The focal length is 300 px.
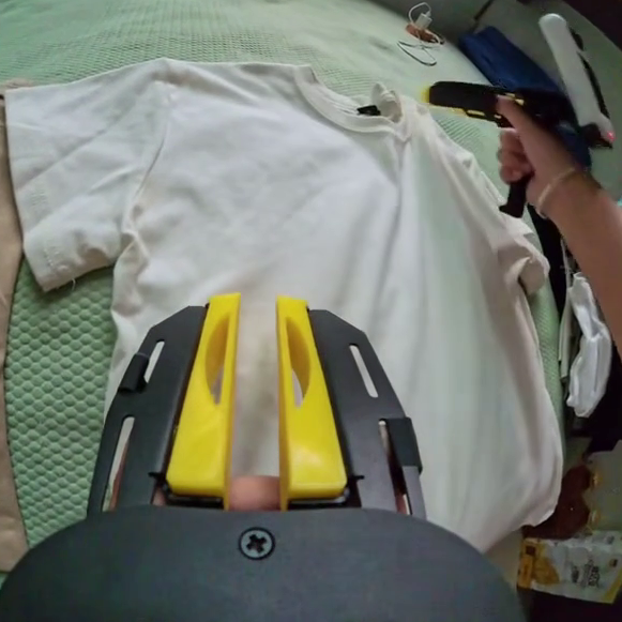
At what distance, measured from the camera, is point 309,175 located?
1.003 ft

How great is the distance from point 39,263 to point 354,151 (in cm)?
36.1

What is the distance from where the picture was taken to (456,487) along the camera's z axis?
0.28 meters

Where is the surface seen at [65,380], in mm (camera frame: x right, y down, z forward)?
(-167, 49, 159)

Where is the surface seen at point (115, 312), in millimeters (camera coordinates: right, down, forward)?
(-140, 1, 187)

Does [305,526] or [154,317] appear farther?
[154,317]

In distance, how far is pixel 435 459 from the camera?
0.28 m

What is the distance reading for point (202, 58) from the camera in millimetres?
309

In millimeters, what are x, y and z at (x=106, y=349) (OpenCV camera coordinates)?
(-143, 27, 179)

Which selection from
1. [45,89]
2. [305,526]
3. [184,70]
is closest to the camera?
[305,526]

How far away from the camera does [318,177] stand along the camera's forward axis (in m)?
0.31

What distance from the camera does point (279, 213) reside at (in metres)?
0.28

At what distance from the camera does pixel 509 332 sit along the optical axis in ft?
1.22

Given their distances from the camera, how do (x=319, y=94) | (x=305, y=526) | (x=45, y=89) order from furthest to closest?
(x=319, y=94) > (x=45, y=89) > (x=305, y=526)

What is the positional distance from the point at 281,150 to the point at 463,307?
0.28m

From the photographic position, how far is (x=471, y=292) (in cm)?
36.3

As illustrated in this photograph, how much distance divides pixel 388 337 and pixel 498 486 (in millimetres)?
259

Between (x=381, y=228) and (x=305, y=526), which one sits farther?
(x=381, y=228)

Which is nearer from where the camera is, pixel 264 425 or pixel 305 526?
pixel 305 526

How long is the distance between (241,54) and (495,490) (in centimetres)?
69.3

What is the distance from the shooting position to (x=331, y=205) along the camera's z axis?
301mm

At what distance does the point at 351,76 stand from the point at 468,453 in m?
0.61

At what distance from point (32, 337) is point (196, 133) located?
0.803ft
